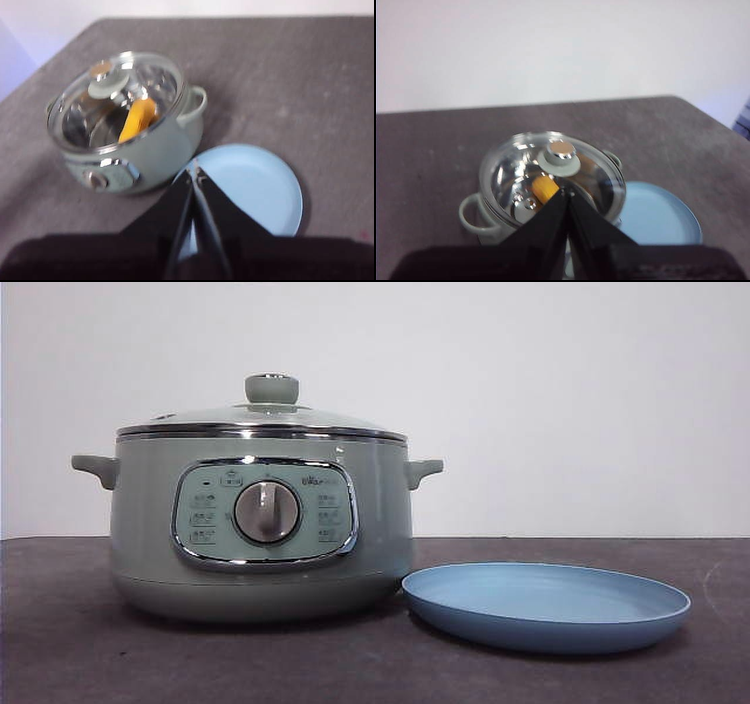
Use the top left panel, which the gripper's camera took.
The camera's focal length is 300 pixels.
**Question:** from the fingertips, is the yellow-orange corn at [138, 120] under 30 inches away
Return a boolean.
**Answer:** true

